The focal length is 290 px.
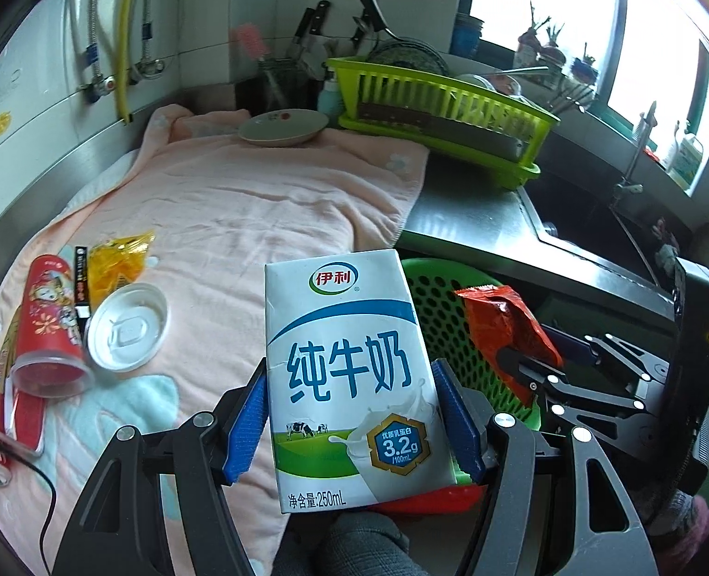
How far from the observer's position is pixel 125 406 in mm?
164

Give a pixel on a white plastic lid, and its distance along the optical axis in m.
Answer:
(127,325), 0.209 m

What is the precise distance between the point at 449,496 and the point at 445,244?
0.407 meters

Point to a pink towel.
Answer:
(241,207)

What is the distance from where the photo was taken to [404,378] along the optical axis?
10.1 centimetres

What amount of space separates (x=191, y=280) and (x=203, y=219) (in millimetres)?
104

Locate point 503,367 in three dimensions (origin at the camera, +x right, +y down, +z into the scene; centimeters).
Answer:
(9.9, 5.3, 16.8)

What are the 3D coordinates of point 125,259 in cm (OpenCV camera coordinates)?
(-22.0, -2.8, 20.9)

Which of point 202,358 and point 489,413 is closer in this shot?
point 489,413

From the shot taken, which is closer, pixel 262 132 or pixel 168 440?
pixel 168 440

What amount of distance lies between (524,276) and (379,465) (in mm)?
361

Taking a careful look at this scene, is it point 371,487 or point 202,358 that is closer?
point 371,487

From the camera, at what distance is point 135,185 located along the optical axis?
37.1 cm

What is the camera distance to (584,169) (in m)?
0.586

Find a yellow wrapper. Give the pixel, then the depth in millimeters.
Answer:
(119,264), 210 millimeters

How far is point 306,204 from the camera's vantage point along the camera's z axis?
1.132 feet

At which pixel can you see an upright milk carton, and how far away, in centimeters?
[347, 374], 10.1 centimeters

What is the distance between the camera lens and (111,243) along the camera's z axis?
0.212 metres

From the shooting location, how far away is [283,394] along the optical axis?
9.7cm

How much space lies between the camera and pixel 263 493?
0.151 m

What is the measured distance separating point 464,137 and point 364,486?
1.632 feet
